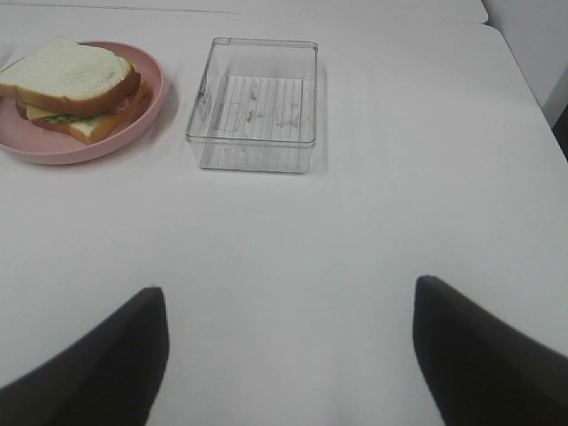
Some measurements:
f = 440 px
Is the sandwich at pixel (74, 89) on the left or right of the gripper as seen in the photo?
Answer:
Left.
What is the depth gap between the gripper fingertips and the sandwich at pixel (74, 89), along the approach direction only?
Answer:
391 mm.
